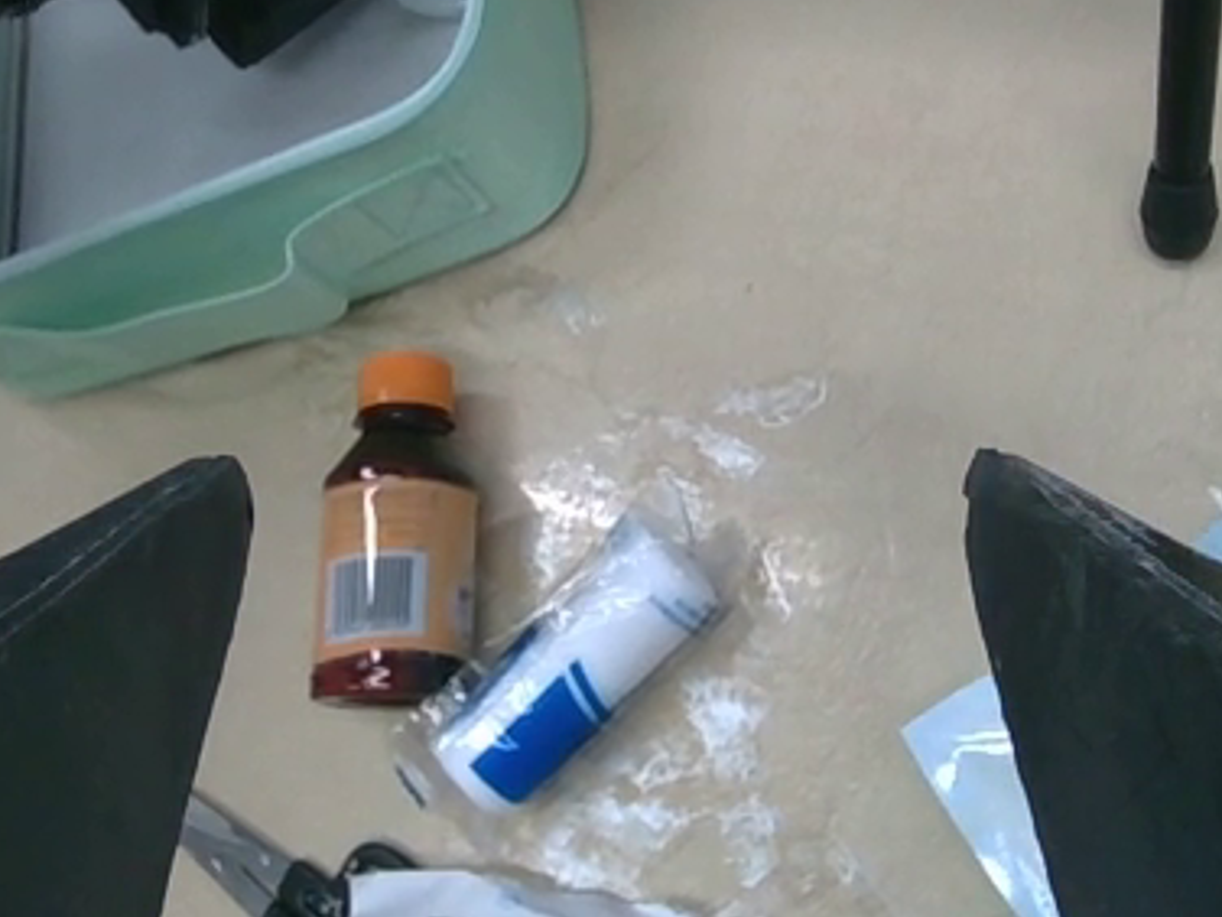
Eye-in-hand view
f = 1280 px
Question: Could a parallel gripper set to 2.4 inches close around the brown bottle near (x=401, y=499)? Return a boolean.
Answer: True

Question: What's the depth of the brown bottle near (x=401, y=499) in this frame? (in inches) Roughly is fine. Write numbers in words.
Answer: Fourteen inches.

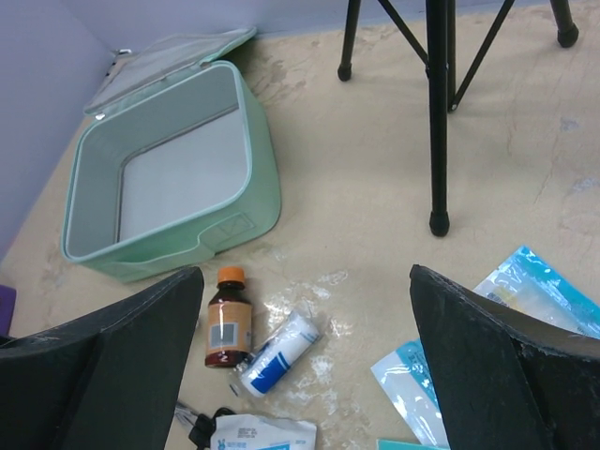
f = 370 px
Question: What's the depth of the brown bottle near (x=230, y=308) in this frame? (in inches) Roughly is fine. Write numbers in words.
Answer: Fourteen inches.

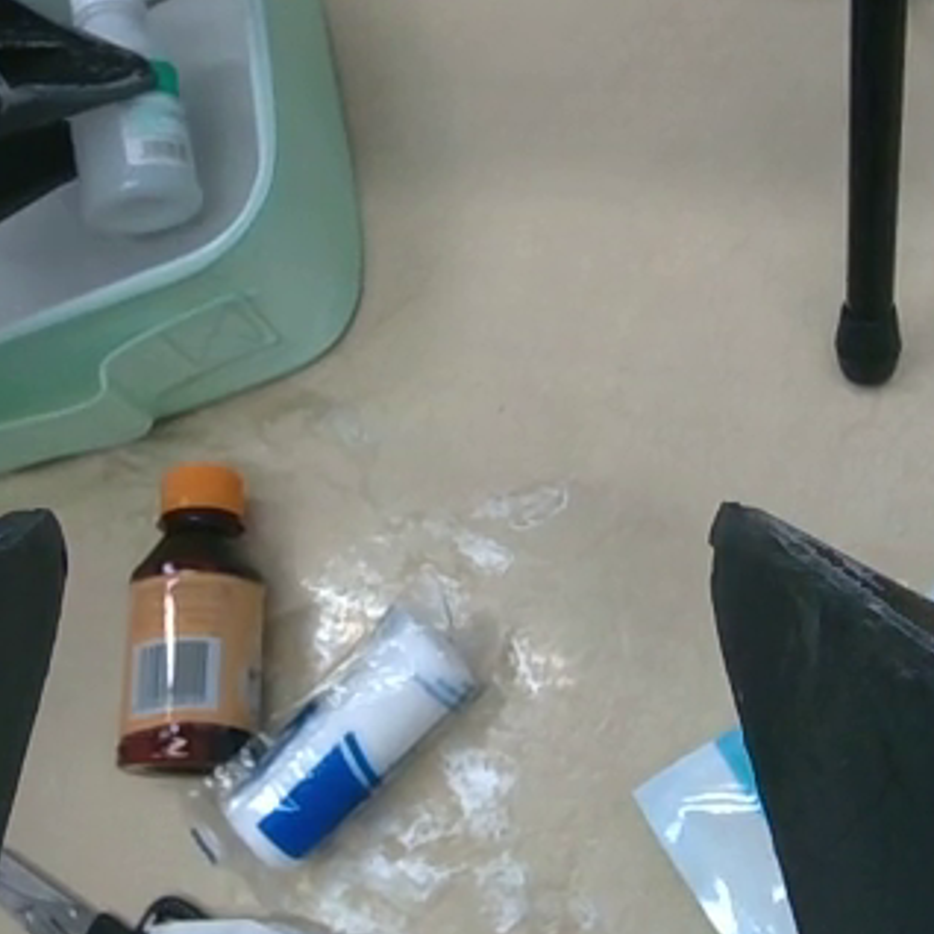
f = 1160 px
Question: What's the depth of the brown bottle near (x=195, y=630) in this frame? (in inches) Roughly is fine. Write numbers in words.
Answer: Fourteen inches.

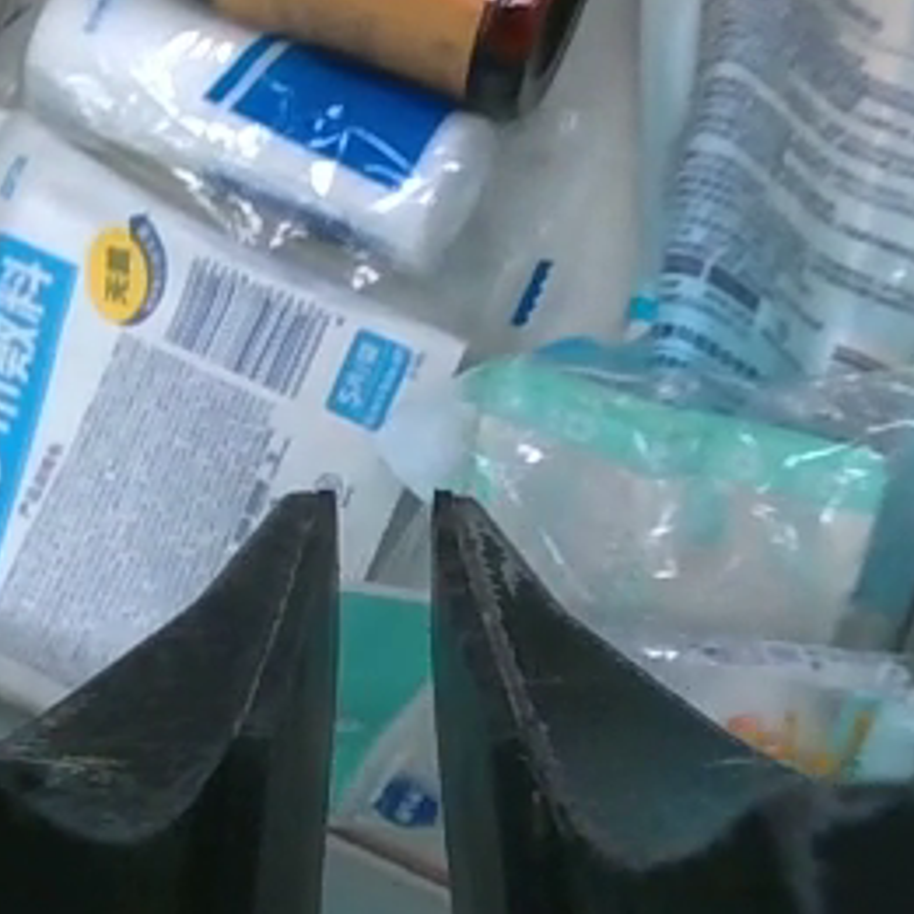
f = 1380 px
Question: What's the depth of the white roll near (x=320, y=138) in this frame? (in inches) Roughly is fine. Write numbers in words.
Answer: Nine inches.

